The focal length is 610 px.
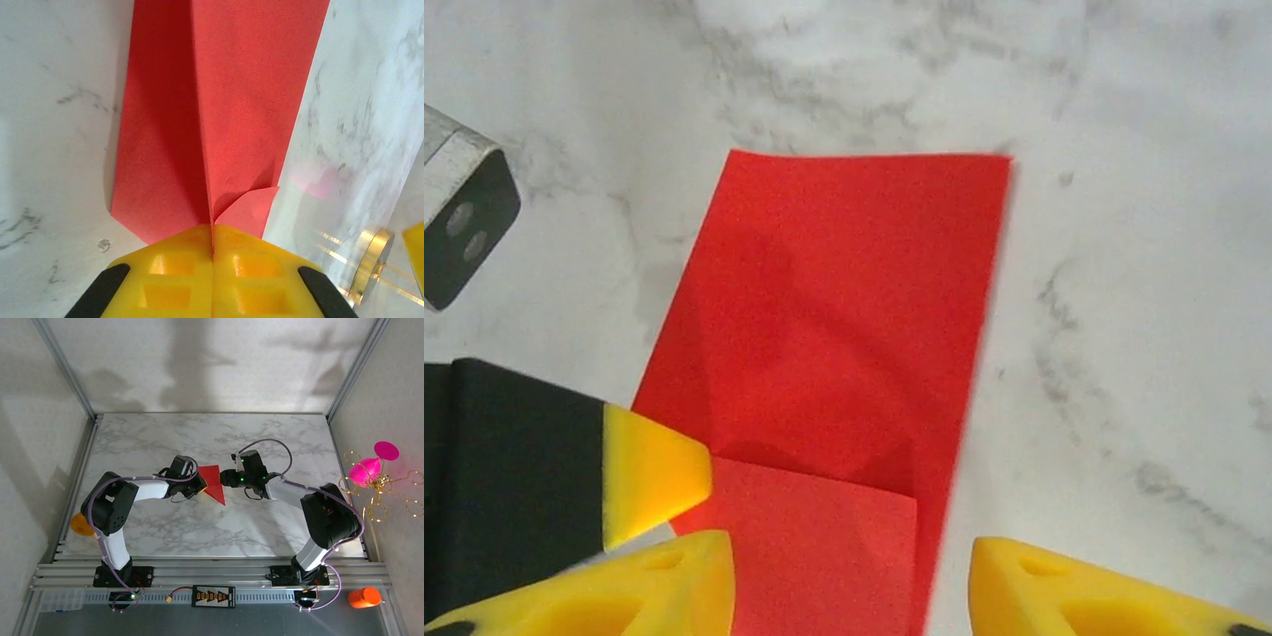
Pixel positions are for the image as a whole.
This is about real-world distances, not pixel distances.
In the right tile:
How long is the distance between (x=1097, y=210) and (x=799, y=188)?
3.87 inches

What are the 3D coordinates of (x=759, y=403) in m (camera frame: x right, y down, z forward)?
(-0.028, 0.027, 0.192)

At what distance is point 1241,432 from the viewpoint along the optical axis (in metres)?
0.134

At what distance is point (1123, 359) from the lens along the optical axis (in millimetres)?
149

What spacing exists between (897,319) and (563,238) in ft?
0.565

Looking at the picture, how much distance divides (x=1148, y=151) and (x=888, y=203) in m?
0.075

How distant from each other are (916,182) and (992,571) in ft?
0.440

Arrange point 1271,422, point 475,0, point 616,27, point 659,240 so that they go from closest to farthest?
point 1271,422 → point 659,240 → point 616,27 → point 475,0

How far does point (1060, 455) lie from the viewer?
5.91 inches

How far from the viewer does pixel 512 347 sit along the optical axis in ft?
0.876

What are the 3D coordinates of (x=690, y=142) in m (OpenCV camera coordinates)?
(-0.064, -0.071, 0.246)

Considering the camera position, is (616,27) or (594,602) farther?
(616,27)

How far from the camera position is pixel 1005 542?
0.281 feet

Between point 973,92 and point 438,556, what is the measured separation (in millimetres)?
186

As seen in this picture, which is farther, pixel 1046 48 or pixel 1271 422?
pixel 1046 48

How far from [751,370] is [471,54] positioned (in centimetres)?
30.5

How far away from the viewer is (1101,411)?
148 millimetres

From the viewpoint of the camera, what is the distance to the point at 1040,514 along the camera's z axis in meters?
0.149

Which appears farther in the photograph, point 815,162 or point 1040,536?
point 815,162

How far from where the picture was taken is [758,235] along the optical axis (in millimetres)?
213

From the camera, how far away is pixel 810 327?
191mm

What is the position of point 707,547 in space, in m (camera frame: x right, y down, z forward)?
(-0.019, 0.032, 0.083)

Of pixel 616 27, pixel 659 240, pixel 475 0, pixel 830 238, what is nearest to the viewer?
pixel 830 238
